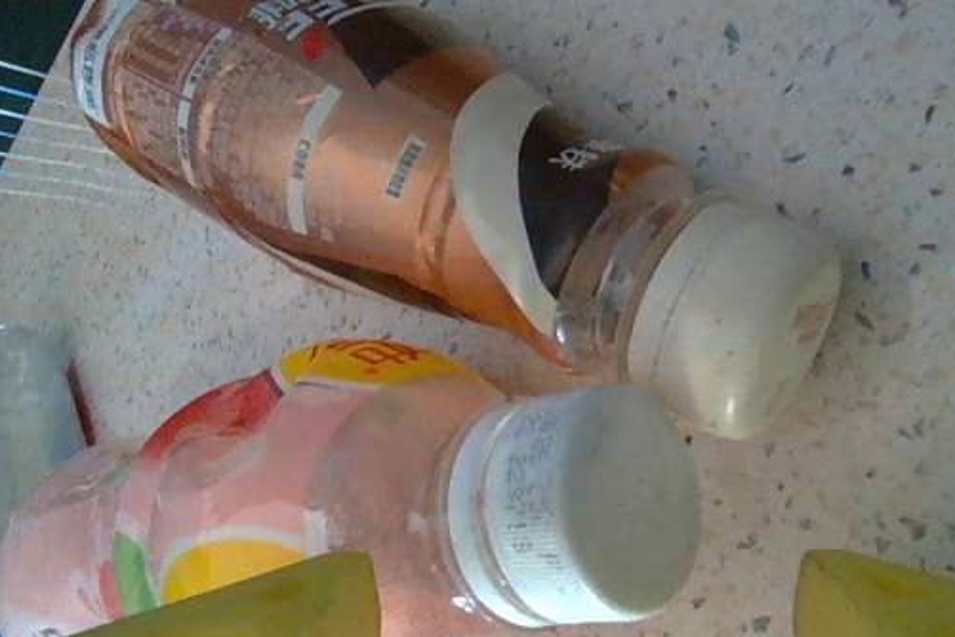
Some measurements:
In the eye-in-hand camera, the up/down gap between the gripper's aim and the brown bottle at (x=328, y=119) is 47 mm up.
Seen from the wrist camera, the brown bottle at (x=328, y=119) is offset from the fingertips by 42 mm to the left.
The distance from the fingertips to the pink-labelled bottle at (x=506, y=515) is 15 mm.
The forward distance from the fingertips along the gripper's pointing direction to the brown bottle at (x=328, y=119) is 55 mm.
